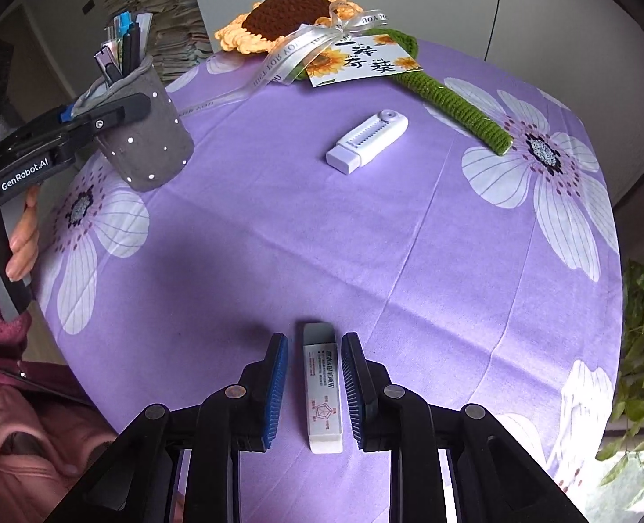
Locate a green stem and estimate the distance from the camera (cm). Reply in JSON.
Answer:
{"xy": [464, 107], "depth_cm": 18.7}

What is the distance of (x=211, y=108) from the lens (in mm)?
238

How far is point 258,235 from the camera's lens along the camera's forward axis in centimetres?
16.3

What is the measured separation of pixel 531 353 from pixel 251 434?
0.156 m

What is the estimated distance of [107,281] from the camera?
0.158m

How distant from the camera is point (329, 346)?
0.124 meters

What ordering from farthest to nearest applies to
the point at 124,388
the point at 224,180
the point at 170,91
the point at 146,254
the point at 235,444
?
the point at 170,91 > the point at 224,180 > the point at 146,254 > the point at 124,388 > the point at 235,444

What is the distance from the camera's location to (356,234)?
0.523ft

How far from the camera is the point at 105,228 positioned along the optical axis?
18.0 cm

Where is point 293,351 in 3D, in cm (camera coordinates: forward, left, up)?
(13.3, 1.5, -4.6)

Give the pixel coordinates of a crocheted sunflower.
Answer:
[288,15]

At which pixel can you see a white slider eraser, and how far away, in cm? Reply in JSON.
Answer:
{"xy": [368, 141], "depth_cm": 17.6}

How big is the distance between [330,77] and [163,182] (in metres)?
0.177

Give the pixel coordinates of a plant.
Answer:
[643, 365]

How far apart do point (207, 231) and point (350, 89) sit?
0.643 ft

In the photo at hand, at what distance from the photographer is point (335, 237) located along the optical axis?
159 mm

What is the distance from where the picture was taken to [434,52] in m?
0.286

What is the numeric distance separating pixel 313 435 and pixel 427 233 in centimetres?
13.0

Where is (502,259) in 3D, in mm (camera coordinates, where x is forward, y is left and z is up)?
(147, -117, 2)

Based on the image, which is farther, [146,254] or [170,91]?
[170,91]

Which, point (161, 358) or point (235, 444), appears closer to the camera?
point (235, 444)
